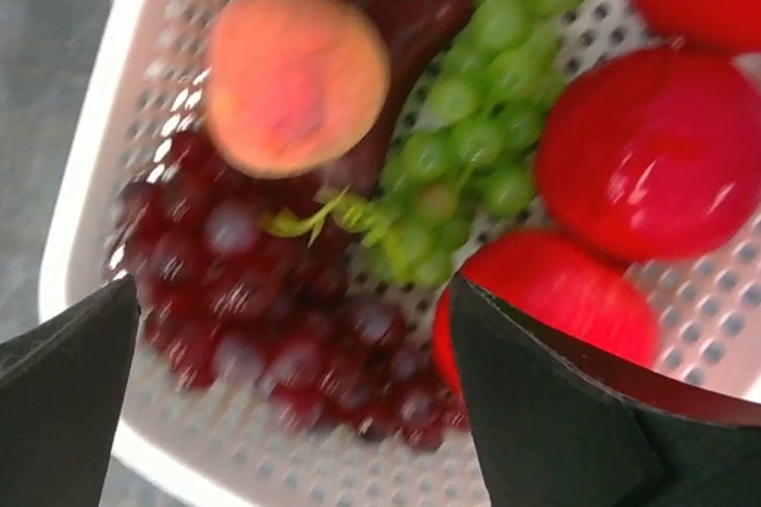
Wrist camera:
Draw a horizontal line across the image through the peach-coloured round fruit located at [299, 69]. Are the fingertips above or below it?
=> Below
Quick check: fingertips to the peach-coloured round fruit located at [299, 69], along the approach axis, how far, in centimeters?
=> 6.6 cm
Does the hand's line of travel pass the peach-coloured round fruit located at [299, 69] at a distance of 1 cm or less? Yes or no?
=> No
